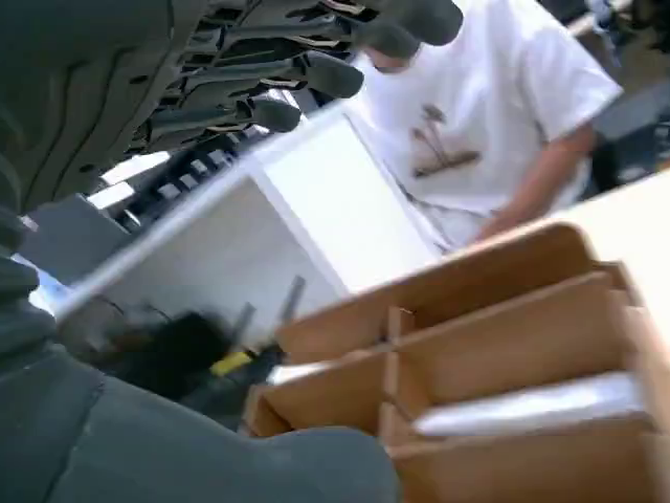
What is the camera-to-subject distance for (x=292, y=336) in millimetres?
255

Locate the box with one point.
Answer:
(492, 347)

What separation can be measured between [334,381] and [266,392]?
4.2 centimetres

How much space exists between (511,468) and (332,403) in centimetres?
9.6

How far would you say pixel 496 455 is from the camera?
0.156 metres

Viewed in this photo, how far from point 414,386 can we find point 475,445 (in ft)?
0.166

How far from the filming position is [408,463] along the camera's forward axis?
0.557ft

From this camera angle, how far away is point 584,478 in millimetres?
150

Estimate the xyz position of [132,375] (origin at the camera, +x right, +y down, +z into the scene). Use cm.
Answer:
(-27.9, 17.1, 62.9)

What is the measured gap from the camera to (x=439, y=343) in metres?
0.195

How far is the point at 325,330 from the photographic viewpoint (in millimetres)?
246

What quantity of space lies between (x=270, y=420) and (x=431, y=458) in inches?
4.16

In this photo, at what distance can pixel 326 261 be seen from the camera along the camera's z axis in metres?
0.416

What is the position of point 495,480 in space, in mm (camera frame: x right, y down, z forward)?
(59, 83, 162)

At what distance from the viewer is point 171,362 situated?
2.155 ft
